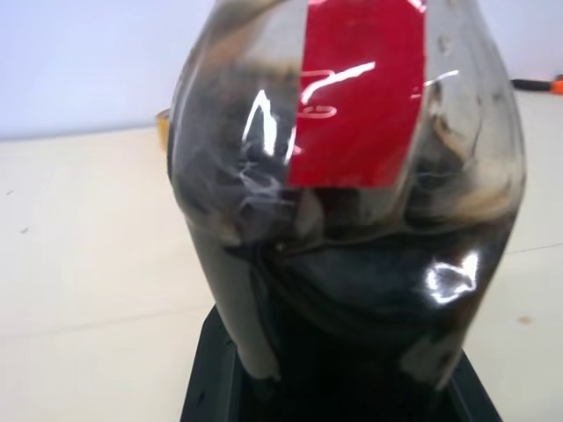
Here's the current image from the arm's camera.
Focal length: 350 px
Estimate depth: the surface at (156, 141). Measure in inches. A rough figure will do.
16in
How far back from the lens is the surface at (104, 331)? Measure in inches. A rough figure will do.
7in
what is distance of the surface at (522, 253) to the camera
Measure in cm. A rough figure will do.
20cm
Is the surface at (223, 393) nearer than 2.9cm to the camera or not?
No
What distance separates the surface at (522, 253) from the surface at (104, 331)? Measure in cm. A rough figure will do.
23cm
